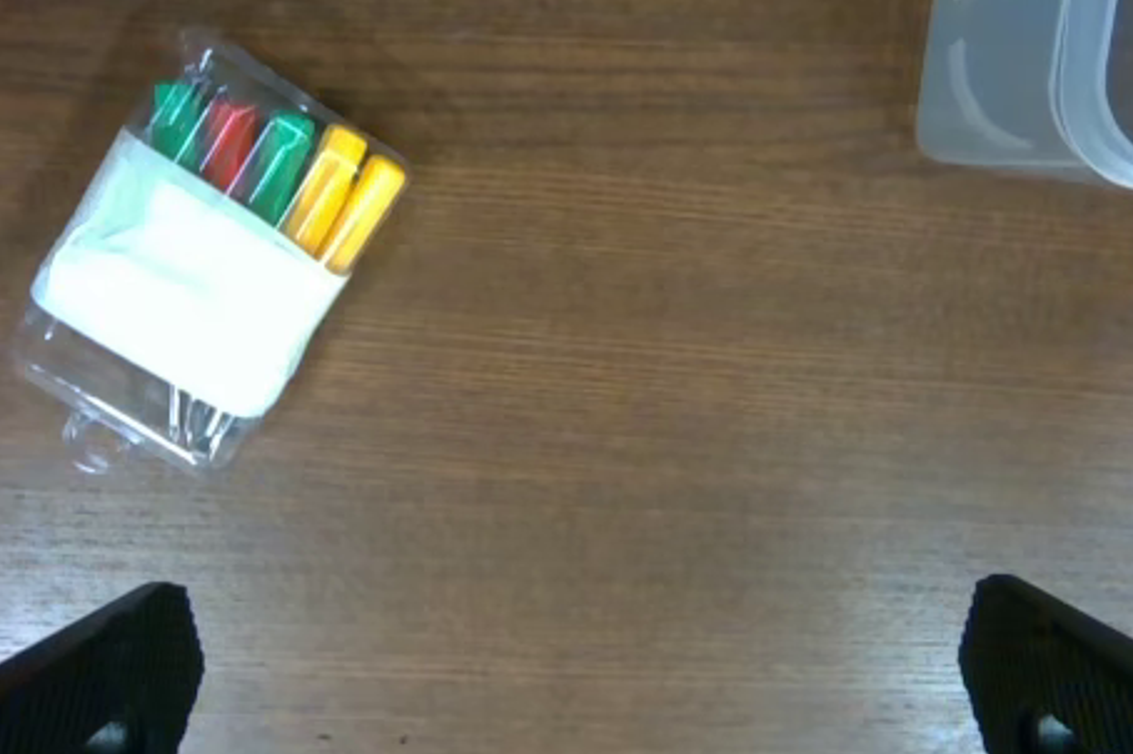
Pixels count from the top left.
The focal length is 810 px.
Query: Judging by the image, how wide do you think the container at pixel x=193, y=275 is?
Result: 6.8 cm
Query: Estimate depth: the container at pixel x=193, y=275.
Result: 21.6 cm
